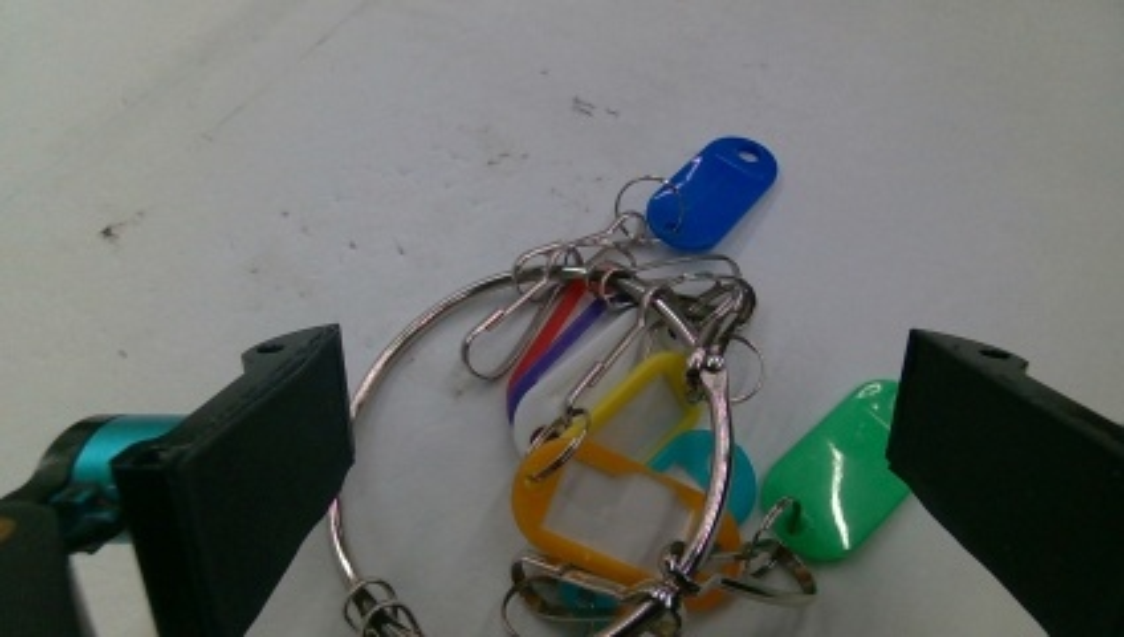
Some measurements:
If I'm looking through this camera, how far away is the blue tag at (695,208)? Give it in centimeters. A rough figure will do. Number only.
15
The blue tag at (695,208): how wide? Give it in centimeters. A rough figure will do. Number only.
2
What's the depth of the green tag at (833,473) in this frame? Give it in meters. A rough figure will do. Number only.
0.12
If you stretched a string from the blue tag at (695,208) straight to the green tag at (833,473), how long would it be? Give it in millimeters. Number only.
73
